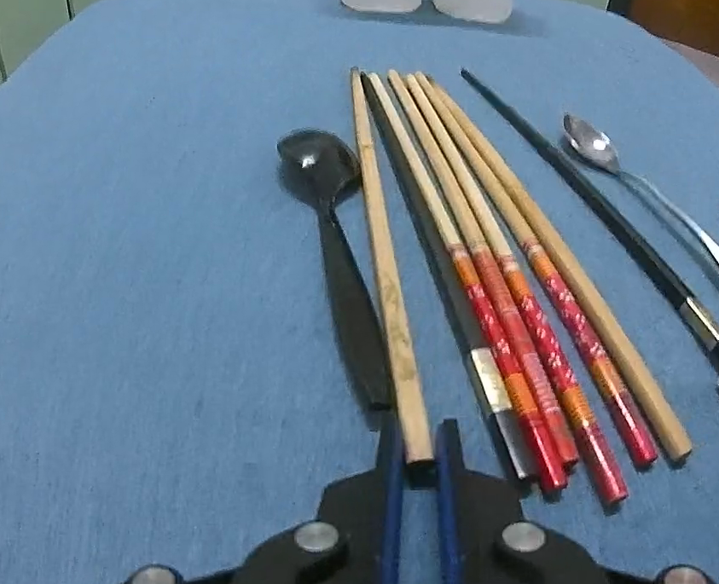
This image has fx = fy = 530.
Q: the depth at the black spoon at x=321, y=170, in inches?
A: 7.6 inches
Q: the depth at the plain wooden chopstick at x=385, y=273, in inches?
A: 6.5 inches
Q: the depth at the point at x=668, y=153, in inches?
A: 9.8 inches
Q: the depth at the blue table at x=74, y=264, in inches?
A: 6.9 inches
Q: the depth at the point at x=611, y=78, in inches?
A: 12.5 inches
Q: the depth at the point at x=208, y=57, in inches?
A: 12.0 inches
